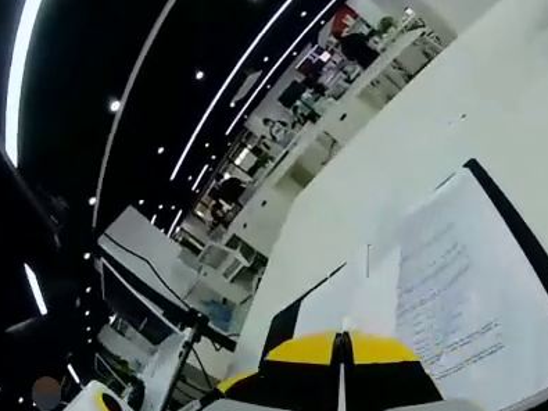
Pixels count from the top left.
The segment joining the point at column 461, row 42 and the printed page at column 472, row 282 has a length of 86.0 cm.
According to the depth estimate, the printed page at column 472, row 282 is 19.7 cm from the camera.
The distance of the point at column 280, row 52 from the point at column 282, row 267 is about 620.6 cm.
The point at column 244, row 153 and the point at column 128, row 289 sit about 547.8 cm from each other.
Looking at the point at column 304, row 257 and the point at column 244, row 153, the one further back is the point at column 244, row 153.
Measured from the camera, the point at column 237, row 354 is 63.9 cm away.
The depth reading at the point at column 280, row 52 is 587.2 cm.
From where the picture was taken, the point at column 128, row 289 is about 56.6 cm away.
